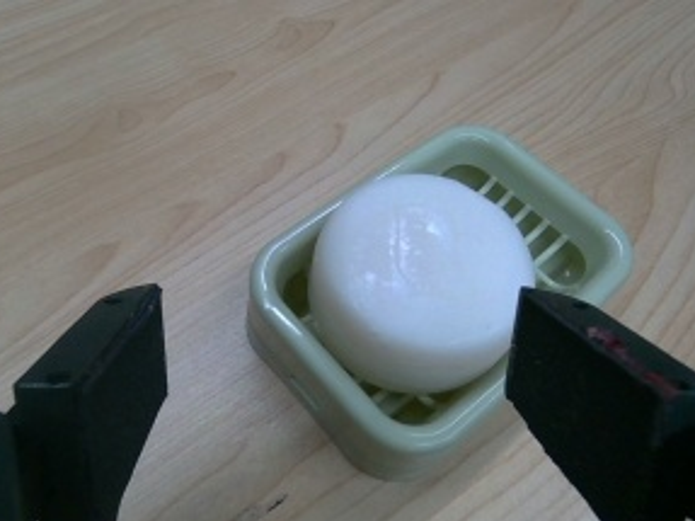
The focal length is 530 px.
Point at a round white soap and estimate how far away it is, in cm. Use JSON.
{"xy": [420, 277], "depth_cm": 14.7}
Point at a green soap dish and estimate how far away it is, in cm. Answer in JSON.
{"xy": [582, 224], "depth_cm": 19.0}
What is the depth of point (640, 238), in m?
0.223
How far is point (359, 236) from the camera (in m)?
0.153
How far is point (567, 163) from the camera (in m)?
0.241
